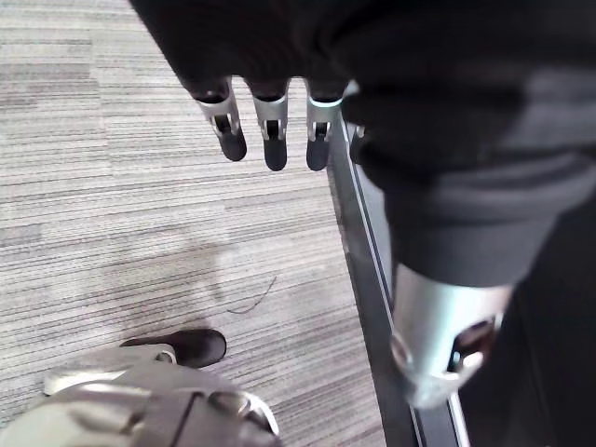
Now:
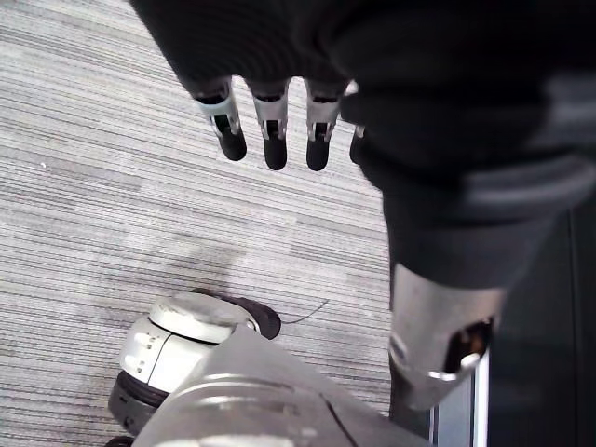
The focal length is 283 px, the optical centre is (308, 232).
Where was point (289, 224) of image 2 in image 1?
[218, 214]
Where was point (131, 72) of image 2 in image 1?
out of view
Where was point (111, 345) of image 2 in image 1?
hidden
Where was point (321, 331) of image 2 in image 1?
[285, 300]
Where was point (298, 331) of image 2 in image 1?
[263, 308]
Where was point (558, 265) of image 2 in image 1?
hidden
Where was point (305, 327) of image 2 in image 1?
[269, 302]
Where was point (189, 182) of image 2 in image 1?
[94, 208]
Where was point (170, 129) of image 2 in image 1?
[48, 160]
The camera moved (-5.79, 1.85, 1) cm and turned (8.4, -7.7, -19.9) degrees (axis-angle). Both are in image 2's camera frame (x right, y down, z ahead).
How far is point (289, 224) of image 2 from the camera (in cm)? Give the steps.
Same point in image 1: (218, 214)
Lens distortion: small
Corrected for the turn = (218, 214) rotated by (-8.4, 7.7, 19.9) degrees = (262, 233)
Parallax in x = 262 - 289 = -27 px
Pixels from centre = 262 - 308 = -46 px
Depth = (focal length * move right - pixels from centre * move ahead) / parallax = (283 * (-5.79) - (-46) * 1) / (-27) = (-1638.57 - (-46)) / (-27) = -1592.57 / (-27) = 59.0 cm
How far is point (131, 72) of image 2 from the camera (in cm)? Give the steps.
Same point in image 1: out of view, so can't triangulate
Depth by eye: about 58.3 cm
